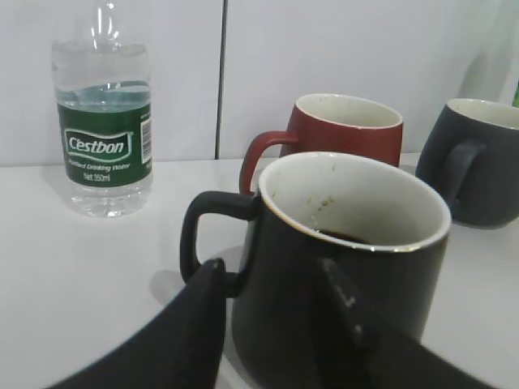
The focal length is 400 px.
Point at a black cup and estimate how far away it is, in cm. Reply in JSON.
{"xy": [359, 198], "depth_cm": 20.8}
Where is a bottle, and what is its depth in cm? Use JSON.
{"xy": [100, 65], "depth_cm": 24.7}
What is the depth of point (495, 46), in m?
0.43
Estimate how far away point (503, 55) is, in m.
0.44
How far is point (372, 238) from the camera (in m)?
0.21
